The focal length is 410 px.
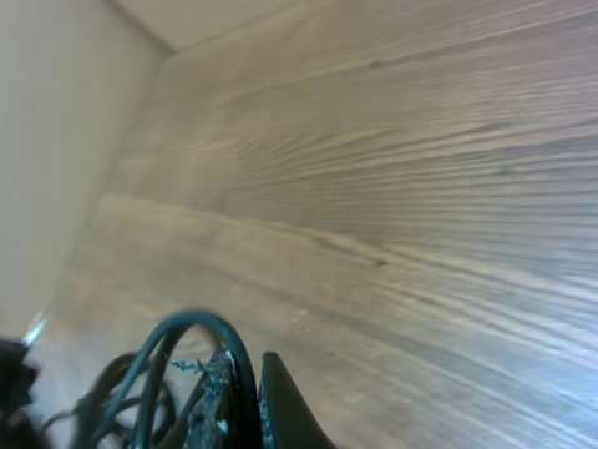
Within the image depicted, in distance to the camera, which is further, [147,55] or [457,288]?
[147,55]

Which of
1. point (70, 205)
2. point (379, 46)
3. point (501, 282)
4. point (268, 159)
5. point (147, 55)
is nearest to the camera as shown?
point (501, 282)

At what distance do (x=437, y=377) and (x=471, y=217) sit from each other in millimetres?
126

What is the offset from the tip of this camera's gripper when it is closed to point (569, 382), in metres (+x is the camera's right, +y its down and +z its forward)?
(0.171, 0.060, 0.165)

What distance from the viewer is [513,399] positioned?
27.2 centimetres

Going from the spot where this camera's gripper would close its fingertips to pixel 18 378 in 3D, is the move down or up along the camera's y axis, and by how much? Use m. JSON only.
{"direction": "down", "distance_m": 0.051}

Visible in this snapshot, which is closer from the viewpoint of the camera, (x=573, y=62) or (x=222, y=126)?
(x=573, y=62)

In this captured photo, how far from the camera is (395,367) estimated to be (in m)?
0.326

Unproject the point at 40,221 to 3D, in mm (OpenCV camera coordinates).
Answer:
(-571, -7, 836)

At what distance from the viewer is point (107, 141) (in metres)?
0.922

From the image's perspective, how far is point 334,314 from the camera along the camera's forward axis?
379 millimetres

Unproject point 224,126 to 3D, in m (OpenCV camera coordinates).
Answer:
(-0.122, -0.160, 0.650)

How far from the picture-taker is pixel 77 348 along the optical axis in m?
0.683

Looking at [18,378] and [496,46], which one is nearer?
[18,378]

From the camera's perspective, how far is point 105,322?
2.147 ft

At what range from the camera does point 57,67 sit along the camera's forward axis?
83.2 cm

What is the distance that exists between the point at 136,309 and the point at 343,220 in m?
0.376

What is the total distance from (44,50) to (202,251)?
637 mm

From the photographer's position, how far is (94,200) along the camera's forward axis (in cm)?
91.2

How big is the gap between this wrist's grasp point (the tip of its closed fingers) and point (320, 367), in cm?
28.9

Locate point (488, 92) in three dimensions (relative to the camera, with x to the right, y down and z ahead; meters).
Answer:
(0.165, -0.115, 0.371)

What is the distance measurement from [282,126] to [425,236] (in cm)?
27.2

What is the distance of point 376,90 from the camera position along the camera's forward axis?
0.460 m

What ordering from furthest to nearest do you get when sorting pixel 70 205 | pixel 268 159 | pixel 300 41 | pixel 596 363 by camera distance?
pixel 70 205 → pixel 300 41 → pixel 268 159 → pixel 596 363

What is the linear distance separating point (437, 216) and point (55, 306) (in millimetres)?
824

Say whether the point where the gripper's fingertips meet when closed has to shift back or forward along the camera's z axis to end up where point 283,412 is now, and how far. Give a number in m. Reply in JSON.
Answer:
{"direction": "back", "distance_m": 0.030}

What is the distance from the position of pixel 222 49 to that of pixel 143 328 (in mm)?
541
